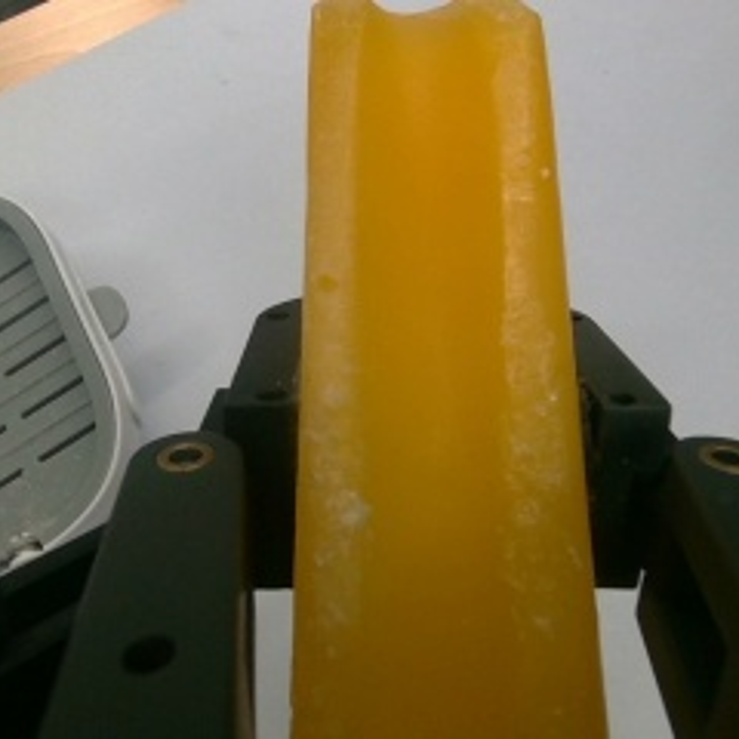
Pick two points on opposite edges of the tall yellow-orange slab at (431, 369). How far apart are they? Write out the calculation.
Physical size ≈ 3.1 cm
Opposite edges: (303, 369), (574, 369)
Size in pixels = 574 - 303 = 271 px
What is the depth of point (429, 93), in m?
0.09
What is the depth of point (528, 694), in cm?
6.7
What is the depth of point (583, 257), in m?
0.28
